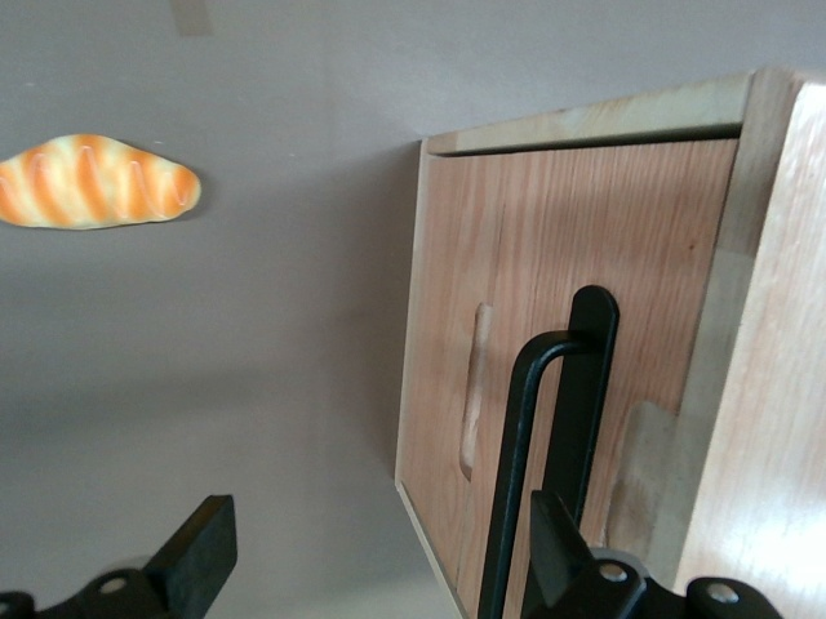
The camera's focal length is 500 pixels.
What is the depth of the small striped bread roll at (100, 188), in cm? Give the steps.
True span ≈ 6.2 cm
Opposite edges: (100, 136), (100, 227)
Apparent span = 227 − 136 = 91 px
Depth = focal length × true span / apparent span = 500 × 6.2 / 91 = 34.1 cm
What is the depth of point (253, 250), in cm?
41.0
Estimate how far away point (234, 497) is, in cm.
46.0
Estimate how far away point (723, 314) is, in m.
0.150
